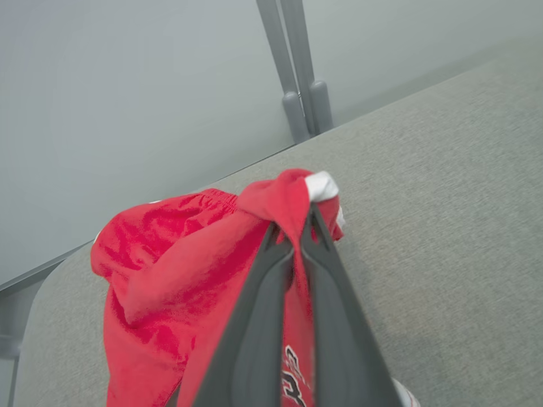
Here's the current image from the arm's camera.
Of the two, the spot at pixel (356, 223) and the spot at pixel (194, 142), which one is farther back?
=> the spot at pixel (194, 142)
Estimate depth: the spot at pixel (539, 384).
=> 6.9 in
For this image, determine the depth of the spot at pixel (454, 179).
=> 10.5 in
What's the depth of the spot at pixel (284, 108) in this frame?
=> 24.8 in
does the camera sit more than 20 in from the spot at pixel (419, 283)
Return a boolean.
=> false
